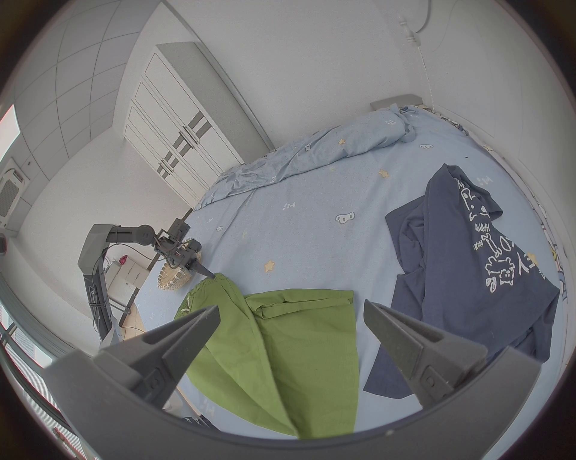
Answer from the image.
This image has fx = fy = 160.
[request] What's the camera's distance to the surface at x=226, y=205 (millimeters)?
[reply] Maybe 903 mm.
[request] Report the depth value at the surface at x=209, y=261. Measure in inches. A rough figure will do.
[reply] About 23 in from the camera.
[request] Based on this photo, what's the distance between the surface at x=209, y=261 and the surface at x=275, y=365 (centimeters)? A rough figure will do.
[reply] 48 cm or so.
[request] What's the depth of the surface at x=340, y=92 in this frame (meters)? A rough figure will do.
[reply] I'd say 1.06 m.
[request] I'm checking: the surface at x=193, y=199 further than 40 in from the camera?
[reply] yes
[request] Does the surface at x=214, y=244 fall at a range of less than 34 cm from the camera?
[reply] no
